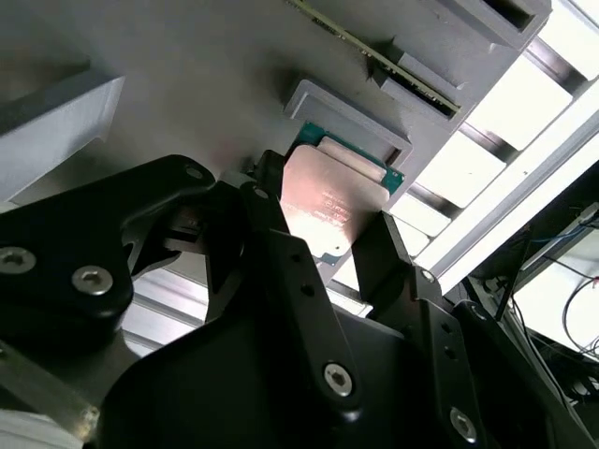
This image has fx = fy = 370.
In camera coordinates, pixel 251,30 has a depth of 15 cm.
Checking pixel 452,22 against pixel 264,390, the farther from the camera turns out to be pixel 452,22.
From where the picture was taken, pixel 47,95 is about 13 cm away.
The distance between the lens and pixel 450,389 is 7 cm.
Along the camera's viewing axis, pixel 278,204 is 11 cm out.
The z-distance from the camera to pixel 157,108 is 17 cm.
